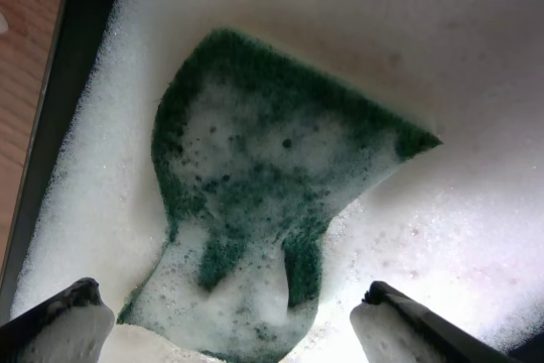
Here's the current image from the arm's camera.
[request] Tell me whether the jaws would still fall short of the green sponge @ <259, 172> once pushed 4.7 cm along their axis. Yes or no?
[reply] no
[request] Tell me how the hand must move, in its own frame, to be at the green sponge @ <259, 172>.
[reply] right: 1.0 cm / up: 2.8 cm / forward: 2.7 cm
